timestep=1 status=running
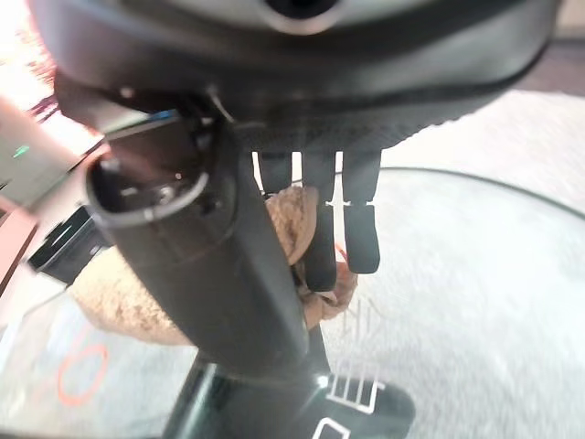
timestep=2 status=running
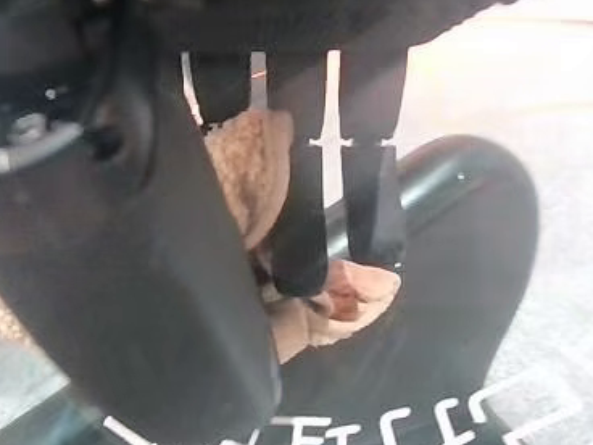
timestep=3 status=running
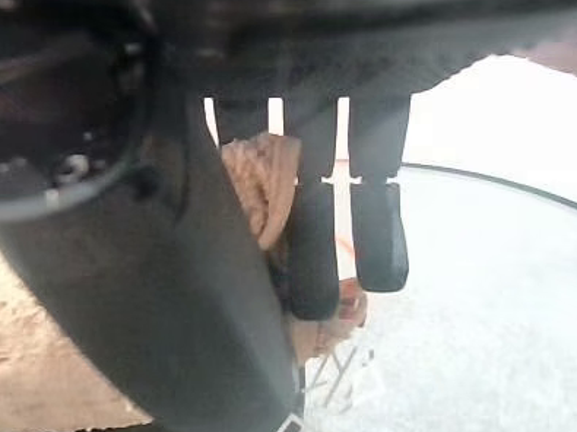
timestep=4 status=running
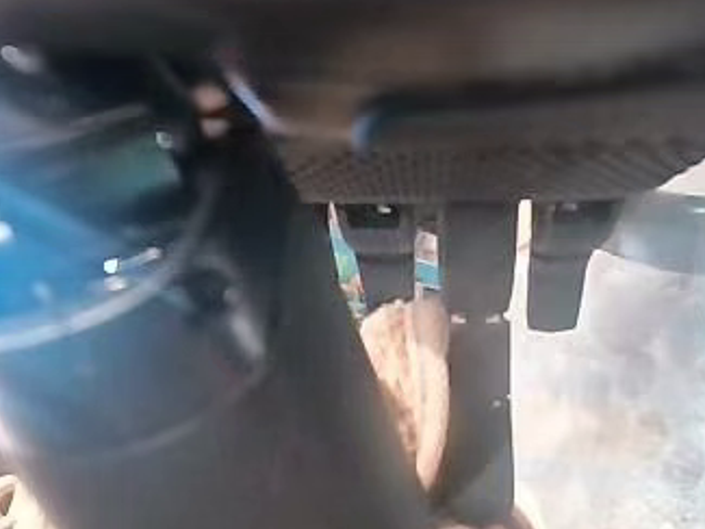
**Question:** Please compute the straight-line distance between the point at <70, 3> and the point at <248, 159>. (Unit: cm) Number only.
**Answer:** 1.8

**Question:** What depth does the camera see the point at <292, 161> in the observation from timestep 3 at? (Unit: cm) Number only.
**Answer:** 9.7

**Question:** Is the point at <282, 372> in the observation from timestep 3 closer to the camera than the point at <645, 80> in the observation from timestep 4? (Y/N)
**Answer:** N

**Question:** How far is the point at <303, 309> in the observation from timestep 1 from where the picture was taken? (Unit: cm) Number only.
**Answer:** 10.5

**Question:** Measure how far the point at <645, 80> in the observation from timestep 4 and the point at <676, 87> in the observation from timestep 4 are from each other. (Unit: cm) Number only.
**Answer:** 0.3

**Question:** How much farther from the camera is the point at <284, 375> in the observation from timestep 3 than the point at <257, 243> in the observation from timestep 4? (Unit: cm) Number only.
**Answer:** 3.4

